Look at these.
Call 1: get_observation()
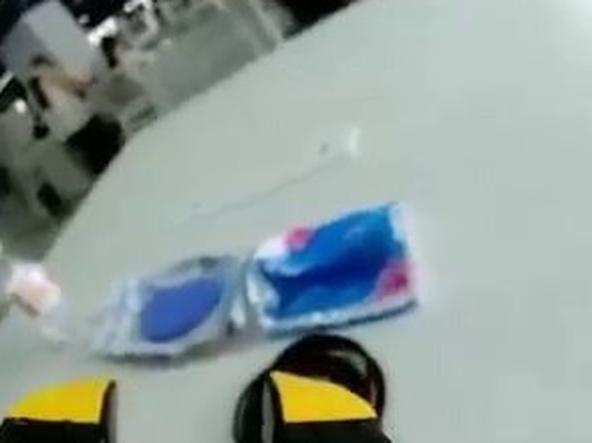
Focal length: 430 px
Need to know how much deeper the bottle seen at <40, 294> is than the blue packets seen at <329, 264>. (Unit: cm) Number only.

12.4

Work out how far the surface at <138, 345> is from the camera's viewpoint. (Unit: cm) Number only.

40.3

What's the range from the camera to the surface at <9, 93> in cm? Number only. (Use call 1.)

380.0

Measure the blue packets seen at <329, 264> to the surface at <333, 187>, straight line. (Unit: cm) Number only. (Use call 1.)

13.6

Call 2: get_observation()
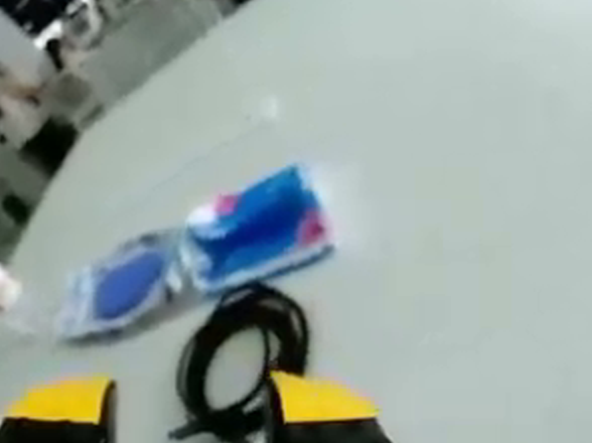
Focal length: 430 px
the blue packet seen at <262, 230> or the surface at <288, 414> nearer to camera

surface at <288, 414>

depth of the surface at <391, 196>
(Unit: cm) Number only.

30.9

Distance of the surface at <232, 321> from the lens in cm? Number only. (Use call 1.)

34.5

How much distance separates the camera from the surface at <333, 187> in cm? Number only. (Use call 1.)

44.6

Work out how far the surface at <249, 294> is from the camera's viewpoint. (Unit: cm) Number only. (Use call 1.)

34.6

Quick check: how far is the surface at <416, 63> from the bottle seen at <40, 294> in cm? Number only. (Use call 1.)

57.2

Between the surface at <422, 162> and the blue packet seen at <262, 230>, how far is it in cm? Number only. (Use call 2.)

13.7

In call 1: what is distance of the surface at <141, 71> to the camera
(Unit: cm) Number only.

118.8

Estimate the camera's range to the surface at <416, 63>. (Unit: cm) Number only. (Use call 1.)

53.7

